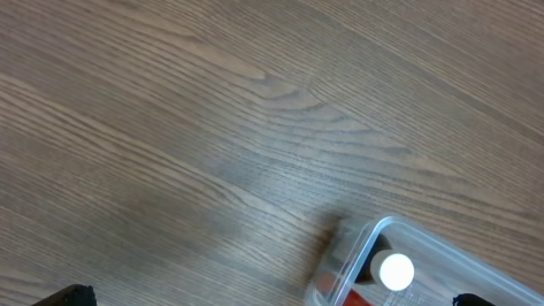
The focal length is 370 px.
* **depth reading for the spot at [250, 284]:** 0.385 m
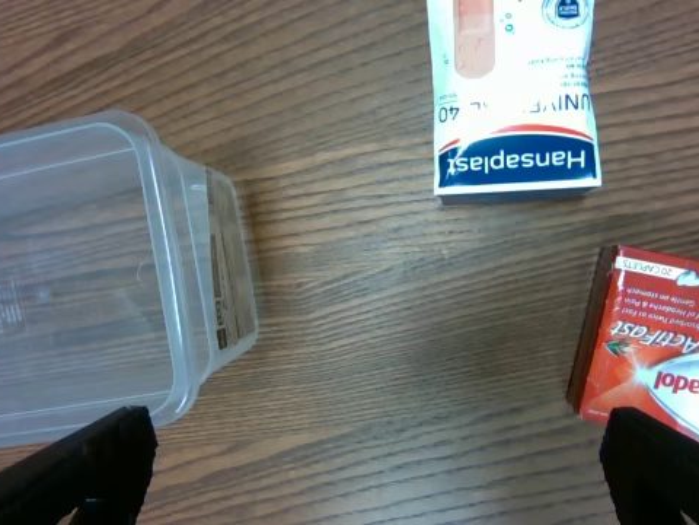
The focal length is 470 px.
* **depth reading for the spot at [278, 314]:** 0.291 m
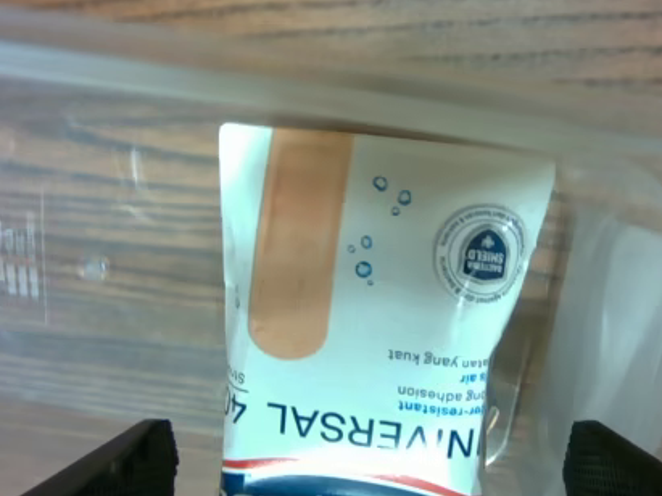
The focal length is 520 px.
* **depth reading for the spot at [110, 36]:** 0.164 m
